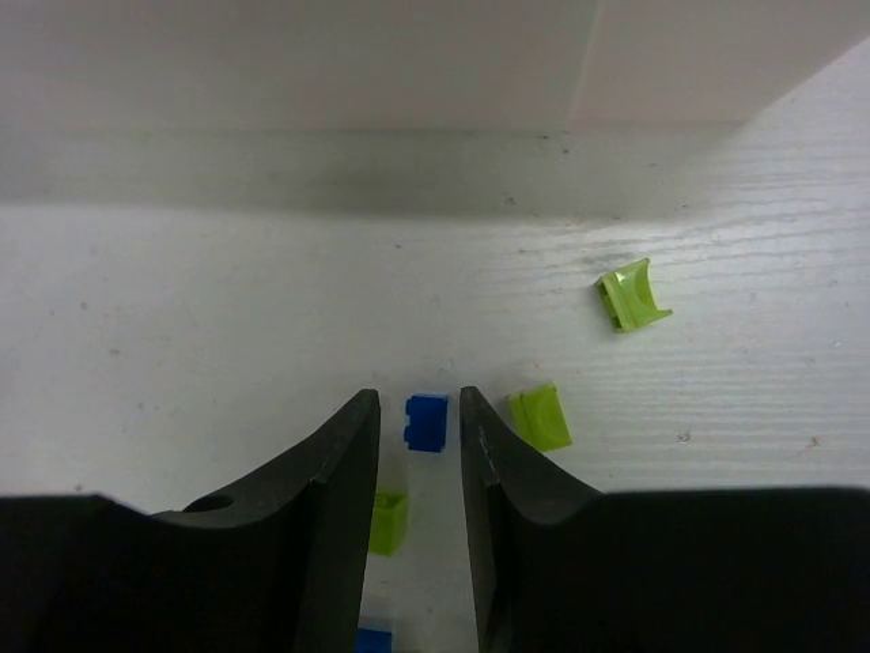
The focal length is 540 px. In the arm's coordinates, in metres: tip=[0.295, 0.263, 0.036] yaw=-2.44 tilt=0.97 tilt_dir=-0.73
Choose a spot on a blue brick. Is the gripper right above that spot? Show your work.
Blue brick: at (427, 421)
Going straight down, the gripper lands at: (428, 398)
Gap right in the image ≈ -0.001 m
Gap up in the image ≈ -0.007 m
Image right, in the arm's axes = (cos(yaw), sin(yaw)) = (cos(-2.44), sin(-2.44)) = (-0.764, -0.645)
Image up, in the arm's axes = (-sin(yaw), cos(yaw)) = (0.645, -0.764)
Move = gap right * image right + gap up * image up = -0.001 * (-0.764, -0.645) + (-0.007) * (0.645, -0.764) = (-0.004, 0.006) m
New position = tip + move = (0.295, 0.263) + (-0.004, 0.006) = (0.291, 0.269) m
Length of the move = sqrt((-0.004)^2 + 0.006^2) = 0.007 m
Lined up (within 0.02 m)? 0.007 < 0.02, so yes
